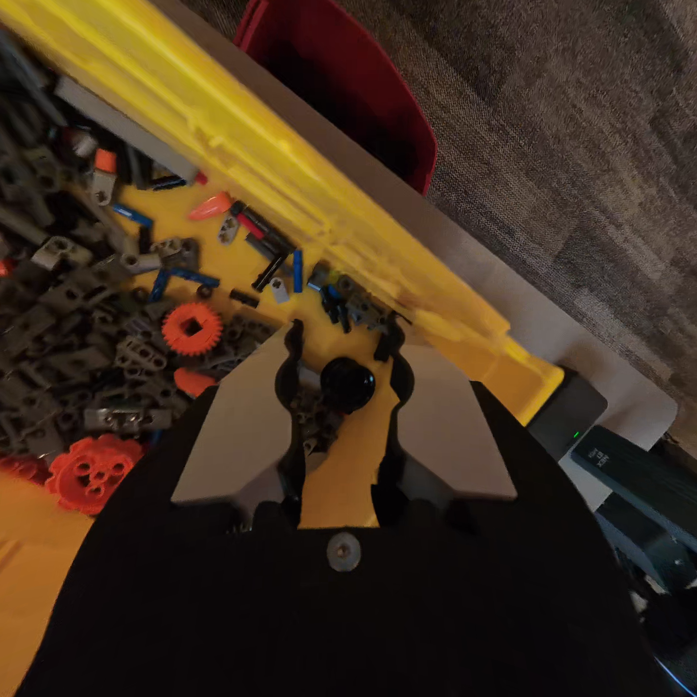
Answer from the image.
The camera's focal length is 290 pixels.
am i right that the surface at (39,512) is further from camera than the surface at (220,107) Yep.
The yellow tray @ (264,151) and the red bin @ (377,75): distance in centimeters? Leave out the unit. 67.4
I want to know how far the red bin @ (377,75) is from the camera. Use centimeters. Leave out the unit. 55.5
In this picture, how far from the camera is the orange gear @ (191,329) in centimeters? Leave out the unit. 16.1
